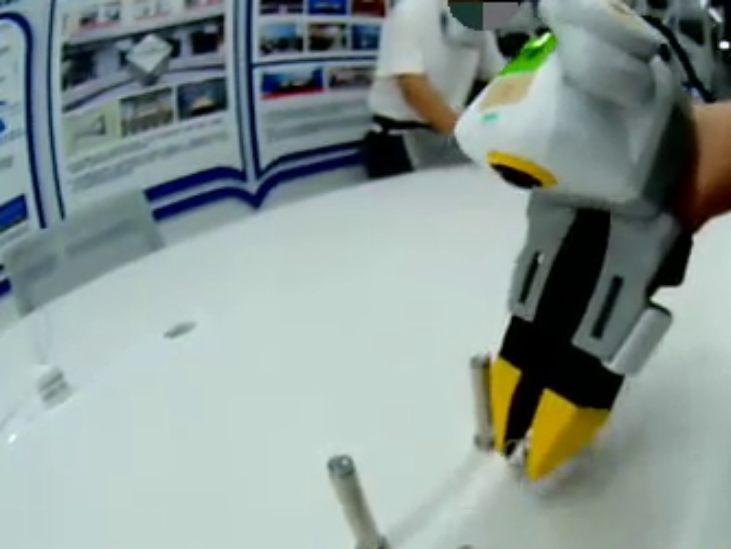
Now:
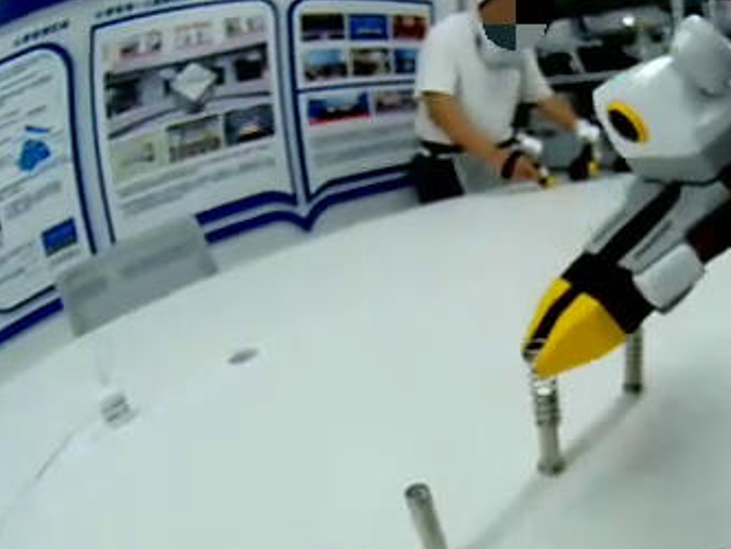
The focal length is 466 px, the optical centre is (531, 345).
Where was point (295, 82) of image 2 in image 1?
[250, 55]
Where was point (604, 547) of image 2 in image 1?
[544, 528]
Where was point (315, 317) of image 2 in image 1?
[254, 291]
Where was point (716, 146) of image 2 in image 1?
moved
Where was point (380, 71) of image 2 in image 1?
[336, 46]
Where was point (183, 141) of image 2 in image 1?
[135, 114]
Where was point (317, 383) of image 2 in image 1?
[252, 357]
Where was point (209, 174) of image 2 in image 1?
[160, 149]
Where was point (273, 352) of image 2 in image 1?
[212, 329]
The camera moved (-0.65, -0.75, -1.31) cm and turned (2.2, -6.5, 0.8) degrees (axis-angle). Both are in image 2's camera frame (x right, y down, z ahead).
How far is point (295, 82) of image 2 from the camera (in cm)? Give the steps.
In image 1: (250, 55)
Lens distortion: too large to triangulate
Depth by eye ≈ 184.3 cm
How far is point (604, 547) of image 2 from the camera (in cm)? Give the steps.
In image 1: (544, 528)
Lens distortion: too large to triangulate
Depth by eye ≈ 22.4 cm
